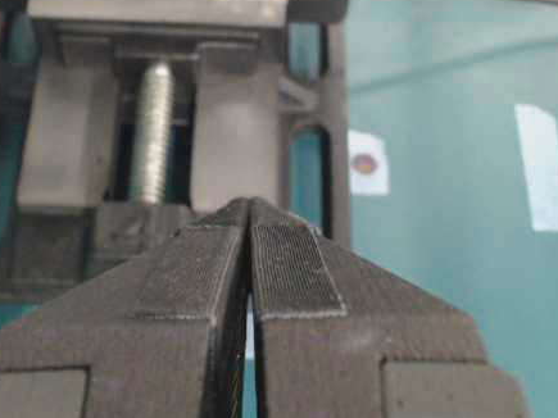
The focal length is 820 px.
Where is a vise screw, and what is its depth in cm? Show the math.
Location: (149, 135)
Edge pixels: (135, 129), (170, 133)
Apparent span = √((170 - 135)² + (133 - 129)²) = 35 px
Real span ≈ 1.3 cm
Distance = focal length × real span / apparent span = 820 × 1.3 / 35 = 30.5 cm
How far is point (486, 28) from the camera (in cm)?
38.1
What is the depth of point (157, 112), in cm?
29.9
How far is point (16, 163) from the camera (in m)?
0.331
